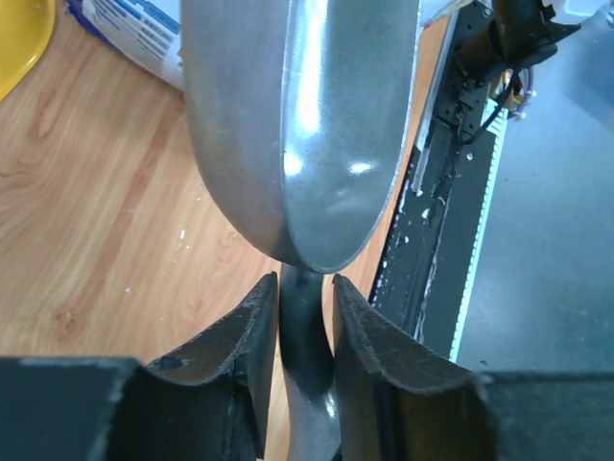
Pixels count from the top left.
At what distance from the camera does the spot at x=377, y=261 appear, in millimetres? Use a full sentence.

From the viewpoint of this photo, the spot at x=377, y=261 is 475 millimetres away.

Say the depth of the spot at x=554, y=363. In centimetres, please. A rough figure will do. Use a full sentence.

From where the picture was taken, the spot at x=554, y=363 is about 55 centimetres away.

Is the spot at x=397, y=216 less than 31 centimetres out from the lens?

no

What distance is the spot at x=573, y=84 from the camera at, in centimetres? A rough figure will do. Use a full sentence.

The range from the camera to the spot at x=573, y=84 is 65 centimetres.

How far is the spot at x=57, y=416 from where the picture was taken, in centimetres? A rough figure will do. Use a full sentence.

The distance between the lens and the spot at x=57, y=416 is 3 centimetres.

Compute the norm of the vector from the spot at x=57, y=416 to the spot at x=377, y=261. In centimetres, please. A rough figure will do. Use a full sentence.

The actual distance between the spot at x=57, y=416 and the spot at x=377, y=261 is close to 46 centimetres.

